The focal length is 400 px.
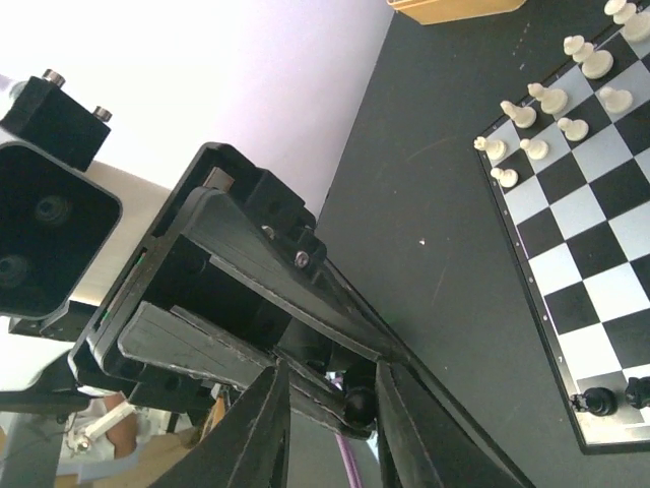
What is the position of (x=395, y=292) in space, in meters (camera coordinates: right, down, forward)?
(0.091, 0.057, 0.483)

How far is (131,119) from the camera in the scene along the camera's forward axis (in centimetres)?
58.5

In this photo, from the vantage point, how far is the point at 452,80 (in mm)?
456

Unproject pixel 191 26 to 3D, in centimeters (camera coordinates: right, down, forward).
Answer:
(-18.6, -31.3, 56.5)

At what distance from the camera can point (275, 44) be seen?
0.617m

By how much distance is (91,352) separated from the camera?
0.444ft

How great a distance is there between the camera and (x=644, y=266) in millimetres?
252

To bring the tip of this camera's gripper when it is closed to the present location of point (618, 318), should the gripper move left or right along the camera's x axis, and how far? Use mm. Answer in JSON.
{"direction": "right", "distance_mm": 194}

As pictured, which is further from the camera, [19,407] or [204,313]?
[19,407]

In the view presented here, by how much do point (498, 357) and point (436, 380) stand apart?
0.260 feet

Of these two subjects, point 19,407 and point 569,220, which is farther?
point 19,407

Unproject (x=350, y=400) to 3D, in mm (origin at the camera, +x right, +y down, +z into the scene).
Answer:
(7, 38, 97)

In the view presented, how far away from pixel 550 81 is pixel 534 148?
0.061m

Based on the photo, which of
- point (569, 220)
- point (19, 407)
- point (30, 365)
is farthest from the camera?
point (19, 407)

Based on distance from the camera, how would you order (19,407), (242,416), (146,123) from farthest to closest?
(146,123), (19,407), (242,416)

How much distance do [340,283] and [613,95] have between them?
401 millimetres

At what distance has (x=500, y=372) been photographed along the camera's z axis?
0.344 meters

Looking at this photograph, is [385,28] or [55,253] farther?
[385,28]

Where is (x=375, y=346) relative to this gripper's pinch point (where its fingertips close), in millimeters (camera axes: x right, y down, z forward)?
(12, -7, 9)

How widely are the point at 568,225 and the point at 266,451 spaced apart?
0.309 meters

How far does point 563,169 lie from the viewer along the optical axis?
0.309 meters

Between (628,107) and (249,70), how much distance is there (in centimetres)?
50.6

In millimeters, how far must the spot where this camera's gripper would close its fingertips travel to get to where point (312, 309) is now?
22

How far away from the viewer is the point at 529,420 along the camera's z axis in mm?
315

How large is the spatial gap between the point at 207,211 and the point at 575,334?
0.277 metres

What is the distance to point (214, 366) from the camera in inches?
4.47

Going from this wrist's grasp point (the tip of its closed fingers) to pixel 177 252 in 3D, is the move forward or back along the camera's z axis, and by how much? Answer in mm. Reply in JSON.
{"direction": "forward", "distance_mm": 35}
